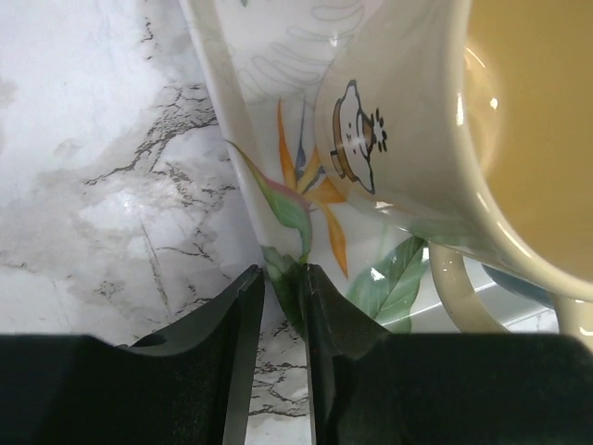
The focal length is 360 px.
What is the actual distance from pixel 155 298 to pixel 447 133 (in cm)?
13.1

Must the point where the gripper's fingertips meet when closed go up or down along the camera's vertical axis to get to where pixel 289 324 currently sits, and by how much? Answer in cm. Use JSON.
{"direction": "down", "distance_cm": 2.4}

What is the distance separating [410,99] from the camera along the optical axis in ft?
0.205

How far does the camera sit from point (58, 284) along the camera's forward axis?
14.0cm

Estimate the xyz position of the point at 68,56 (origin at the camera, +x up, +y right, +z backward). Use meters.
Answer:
(0.061, -0.083, -0.129)

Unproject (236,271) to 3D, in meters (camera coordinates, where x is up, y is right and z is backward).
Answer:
(-0.018, -0.026, -0.151)

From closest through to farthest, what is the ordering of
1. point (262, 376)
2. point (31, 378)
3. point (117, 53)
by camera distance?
1. point (31, 378)
2. point (117, 53)
3. point (262, 376)

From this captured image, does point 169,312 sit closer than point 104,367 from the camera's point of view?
No

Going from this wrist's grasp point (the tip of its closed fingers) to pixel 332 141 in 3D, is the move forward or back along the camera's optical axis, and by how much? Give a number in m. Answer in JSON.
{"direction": "back", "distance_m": 0.030}

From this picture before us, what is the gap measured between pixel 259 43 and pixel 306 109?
30 millimetres

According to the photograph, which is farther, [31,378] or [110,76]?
[110,76]

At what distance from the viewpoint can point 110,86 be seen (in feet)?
0.434

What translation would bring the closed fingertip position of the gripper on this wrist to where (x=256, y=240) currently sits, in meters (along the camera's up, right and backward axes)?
(0.013, -0.011, -0.001)

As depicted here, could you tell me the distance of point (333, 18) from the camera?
0.137 m

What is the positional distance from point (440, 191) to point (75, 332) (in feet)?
0.485

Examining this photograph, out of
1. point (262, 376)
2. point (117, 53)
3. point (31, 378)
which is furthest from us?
point (262, 376)

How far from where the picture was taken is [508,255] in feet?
0.192

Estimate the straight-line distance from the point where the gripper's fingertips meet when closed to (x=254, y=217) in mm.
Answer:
26

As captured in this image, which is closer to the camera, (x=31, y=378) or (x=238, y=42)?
(x=31, y=378)

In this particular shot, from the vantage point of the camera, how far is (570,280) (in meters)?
0.061

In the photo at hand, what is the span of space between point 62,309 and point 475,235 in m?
0.150

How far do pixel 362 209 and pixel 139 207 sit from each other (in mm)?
88

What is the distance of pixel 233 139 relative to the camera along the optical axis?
133 mm

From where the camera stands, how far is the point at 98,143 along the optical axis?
0.441 feet

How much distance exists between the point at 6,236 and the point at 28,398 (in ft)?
0.444

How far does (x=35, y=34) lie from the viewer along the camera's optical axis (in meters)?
0.126

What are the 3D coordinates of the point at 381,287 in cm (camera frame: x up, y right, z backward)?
(-2.6, 3.6, -15.9)
